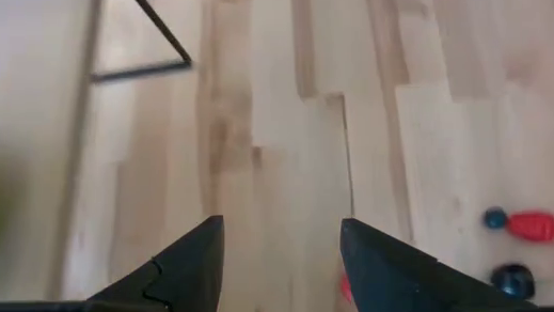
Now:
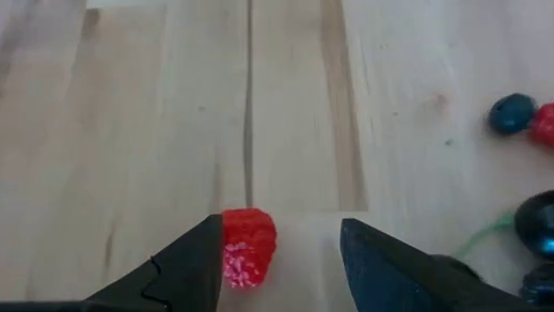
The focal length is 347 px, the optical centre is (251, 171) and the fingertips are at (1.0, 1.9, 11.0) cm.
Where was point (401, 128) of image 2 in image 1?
[436, 220]
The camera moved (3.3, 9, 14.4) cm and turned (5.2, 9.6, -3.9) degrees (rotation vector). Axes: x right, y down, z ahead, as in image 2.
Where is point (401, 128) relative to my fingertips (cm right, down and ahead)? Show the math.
In image 1: (436, 220)
Lens distortion: small
Corrected for the turn = (436, 220) rotated by (-5.2, -9.6, 3.9) degrees = (365, 258)
Parallax in y = 258 - 128 = 130 px
Pixels from centre = 258 - 171 = 87 px
Depth = (focal length * move down - pixels from centre * move ahead) / parallax = (347 * 9 - 87 * 14.4) / 130 = (3123 - 1252.8) / 130 = 1870.2 / 130 = 14.4 cm
Right of the camera = (x - centre x) * depth / focal length = (401 - 251) * 14.4 / 347 = 6.2 cm
Down from the camera = (y - centre y) * depth / focal length = (128 - 171) * 14.4 / 347 = -1.8 cm
Offset = (right, down, depth) - fingertips = (6.2, -1.8, 14.4) - (1.0, 1.9, 11.0) = (5.2, -3.7, 3.4) cm
Between the fingers? no
